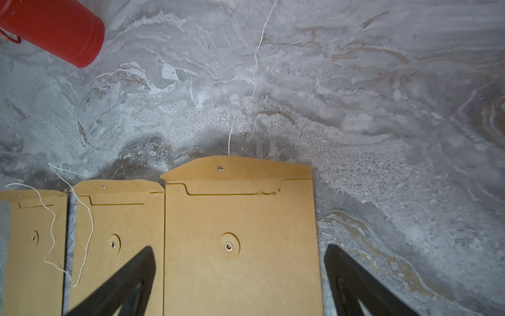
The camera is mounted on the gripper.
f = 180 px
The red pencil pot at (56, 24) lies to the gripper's left.
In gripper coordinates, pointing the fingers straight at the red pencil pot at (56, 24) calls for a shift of 0.269 m to the left and 0.133 m up.
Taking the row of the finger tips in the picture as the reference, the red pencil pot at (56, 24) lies above it.
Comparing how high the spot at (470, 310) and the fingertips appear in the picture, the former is lower.
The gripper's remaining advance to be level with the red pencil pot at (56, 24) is 0.240 m.
